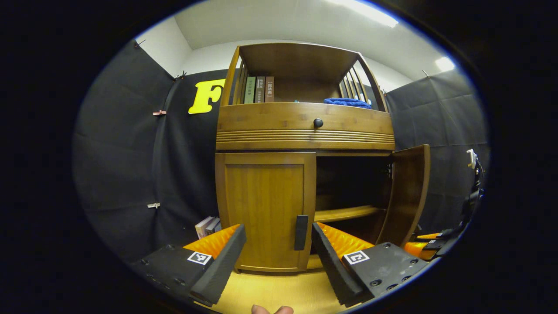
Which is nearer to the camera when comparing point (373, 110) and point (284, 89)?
point (373, 110)

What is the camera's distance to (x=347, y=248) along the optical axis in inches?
3.14

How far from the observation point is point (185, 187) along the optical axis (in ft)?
2.455

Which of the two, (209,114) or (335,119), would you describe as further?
(209,114)

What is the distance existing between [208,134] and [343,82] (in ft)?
3.094

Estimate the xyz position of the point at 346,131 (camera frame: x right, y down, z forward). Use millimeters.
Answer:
(197, -90, 356)

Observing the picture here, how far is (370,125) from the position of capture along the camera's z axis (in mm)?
351

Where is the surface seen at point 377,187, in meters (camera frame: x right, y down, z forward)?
(0.378, 0.118, 0.419)

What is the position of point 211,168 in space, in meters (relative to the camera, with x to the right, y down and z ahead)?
(-0.400, 0.057, 0.774)

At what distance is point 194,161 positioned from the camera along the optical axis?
30.11 inches

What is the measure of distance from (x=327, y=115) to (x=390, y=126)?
0.246m

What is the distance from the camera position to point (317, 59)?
515mm

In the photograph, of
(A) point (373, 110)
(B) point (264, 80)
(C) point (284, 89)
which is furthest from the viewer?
(C) point (284, 89)

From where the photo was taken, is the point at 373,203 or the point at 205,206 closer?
the point at 373,203

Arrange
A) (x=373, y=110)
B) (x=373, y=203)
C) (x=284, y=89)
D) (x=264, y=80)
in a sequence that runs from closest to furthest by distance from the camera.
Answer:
1. (x=373, y=110)
2. (x=373, y=203)
3. (x=264, y=80)
4. (x=284, y=89)

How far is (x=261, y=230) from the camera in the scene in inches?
14.33

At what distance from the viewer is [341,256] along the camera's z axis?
70mm

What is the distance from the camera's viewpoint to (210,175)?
30.42 inches

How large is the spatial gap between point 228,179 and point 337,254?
342 millimetres

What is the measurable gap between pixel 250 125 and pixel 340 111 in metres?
0.263

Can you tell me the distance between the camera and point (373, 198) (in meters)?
0.440

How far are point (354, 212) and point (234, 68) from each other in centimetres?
75.2

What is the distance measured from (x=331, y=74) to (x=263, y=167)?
2.490 feet
